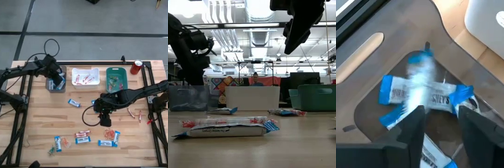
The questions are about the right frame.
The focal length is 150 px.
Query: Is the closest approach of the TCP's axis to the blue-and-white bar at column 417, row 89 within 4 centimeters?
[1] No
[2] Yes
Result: 2
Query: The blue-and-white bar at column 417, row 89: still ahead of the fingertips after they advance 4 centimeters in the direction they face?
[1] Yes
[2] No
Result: 1
